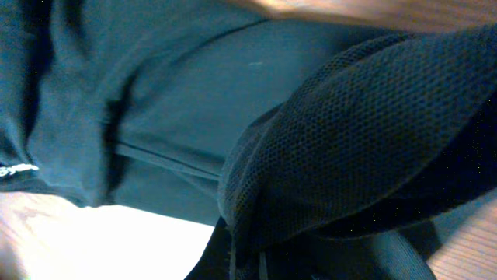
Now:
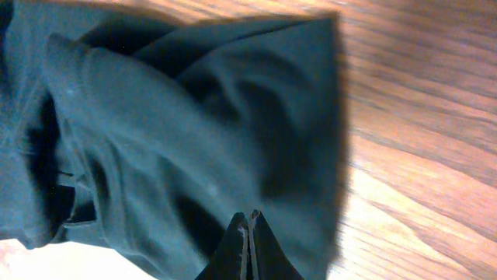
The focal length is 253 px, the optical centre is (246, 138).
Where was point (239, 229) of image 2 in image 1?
on the gripper
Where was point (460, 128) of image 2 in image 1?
hidden
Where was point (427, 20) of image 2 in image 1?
out of view
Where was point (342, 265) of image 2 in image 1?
hidden
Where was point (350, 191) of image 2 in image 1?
hidden
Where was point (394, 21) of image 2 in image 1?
out of view
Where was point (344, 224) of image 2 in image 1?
hidden
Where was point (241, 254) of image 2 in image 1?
on the gripper
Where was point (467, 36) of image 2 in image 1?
out of view
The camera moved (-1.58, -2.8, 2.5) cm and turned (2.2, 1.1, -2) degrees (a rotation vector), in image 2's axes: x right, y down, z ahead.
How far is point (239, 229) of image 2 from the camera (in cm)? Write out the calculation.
In image 1: it moves with the camera, so can't triangulate
Depth ≈ 8.0 cm
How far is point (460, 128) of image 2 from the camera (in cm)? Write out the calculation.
In image 1: hidden, so can't triangulate
Depth ≈ 12.7 cm
